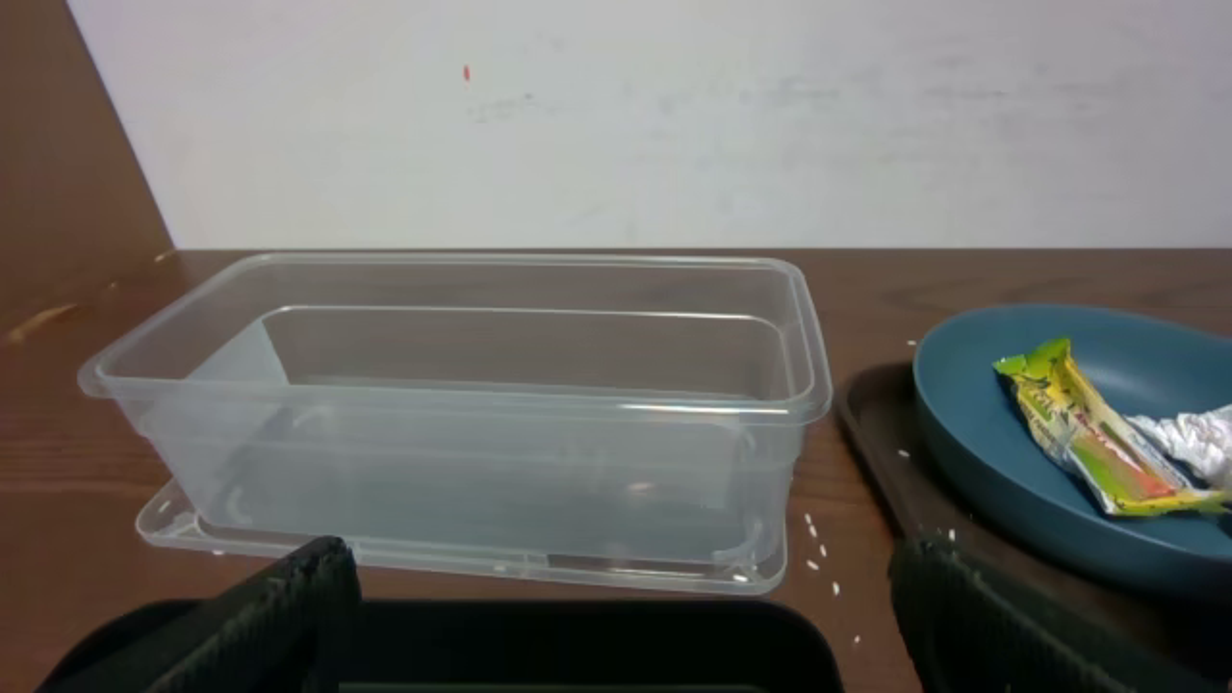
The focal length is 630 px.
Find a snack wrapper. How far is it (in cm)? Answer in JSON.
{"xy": [1088, 439], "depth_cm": 32.1}
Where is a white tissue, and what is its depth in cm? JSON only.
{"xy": [1190, 436], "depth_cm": 32.1}
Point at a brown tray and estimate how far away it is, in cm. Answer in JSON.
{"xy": [1182, 632], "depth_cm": 25.2}
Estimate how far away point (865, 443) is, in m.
0.346
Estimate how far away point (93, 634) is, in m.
0.257
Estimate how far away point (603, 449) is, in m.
0.250
